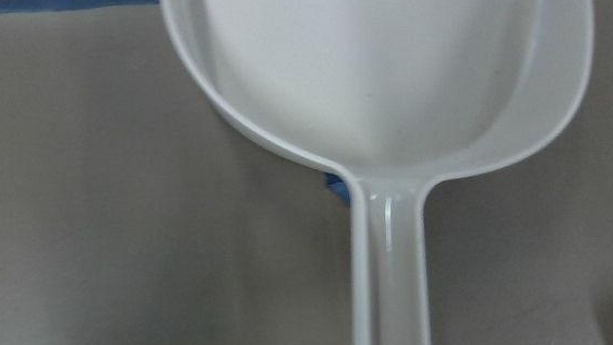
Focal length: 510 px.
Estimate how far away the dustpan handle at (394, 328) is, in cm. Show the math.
Real size ≈ 3.1 cm
Edges: (353, 329), (427, 328)
Size in the image = √((427 − 353)² + (329 − 328)²) = 74 px
Distance = focal length × real size ÷ size in the image = 510 × 3.1 ÷ 74 = 21.4 cm
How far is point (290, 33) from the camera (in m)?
0.286
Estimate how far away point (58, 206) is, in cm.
27.4
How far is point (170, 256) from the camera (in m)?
0.277
